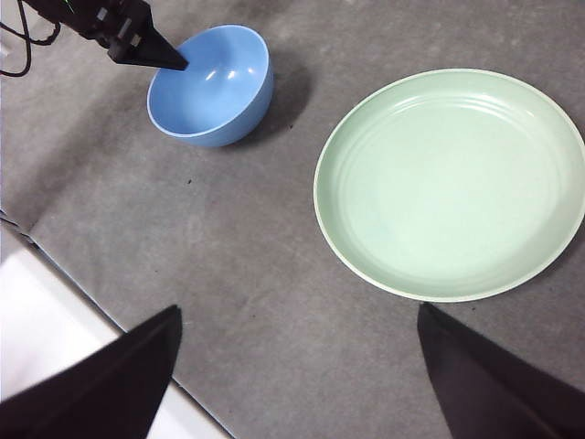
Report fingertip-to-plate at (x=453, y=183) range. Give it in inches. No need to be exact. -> 10 inches
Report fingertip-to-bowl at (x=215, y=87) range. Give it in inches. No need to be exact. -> 16 inches
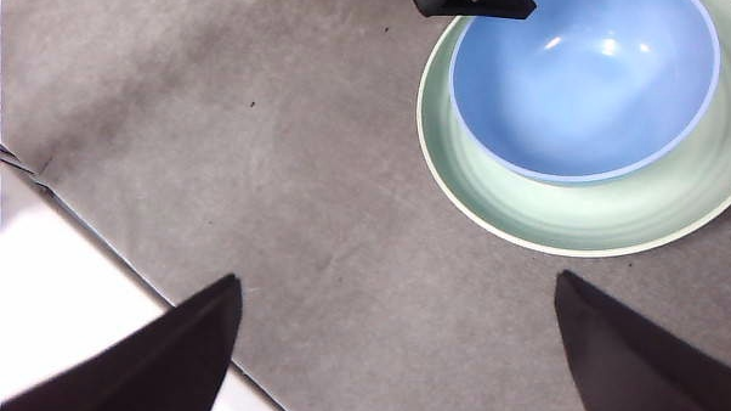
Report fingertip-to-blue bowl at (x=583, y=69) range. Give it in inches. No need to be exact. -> 11 inches
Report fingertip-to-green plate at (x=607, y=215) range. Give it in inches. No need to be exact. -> 9 inches
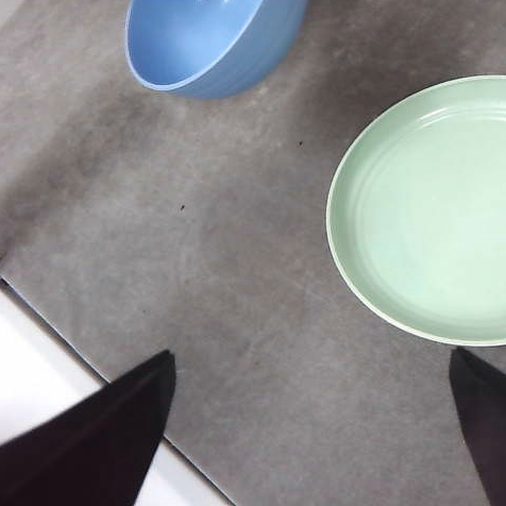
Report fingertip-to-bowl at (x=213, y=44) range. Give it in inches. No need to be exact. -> 15 inches
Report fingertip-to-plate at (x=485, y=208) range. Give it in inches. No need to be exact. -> 10 inches
